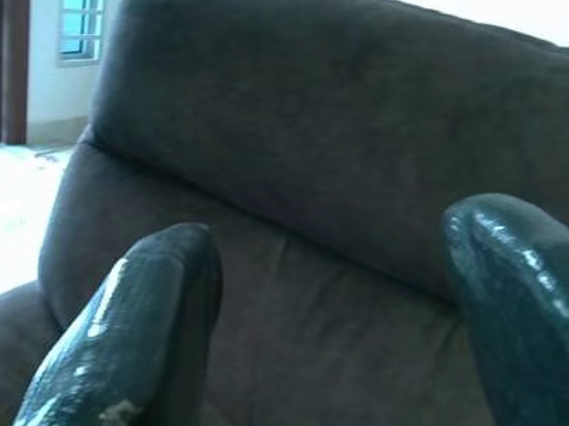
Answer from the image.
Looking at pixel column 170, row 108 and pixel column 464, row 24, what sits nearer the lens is pixel column 464, row 24.
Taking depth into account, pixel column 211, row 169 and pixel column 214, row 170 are 0.004 m apart.
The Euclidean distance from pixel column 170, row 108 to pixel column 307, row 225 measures 0.165 m.
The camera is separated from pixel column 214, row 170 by 0.511 m.
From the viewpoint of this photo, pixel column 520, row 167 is 0.422 m away.
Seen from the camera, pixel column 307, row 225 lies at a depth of 0.493 m.
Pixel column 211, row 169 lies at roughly 0.513 m from the camera.
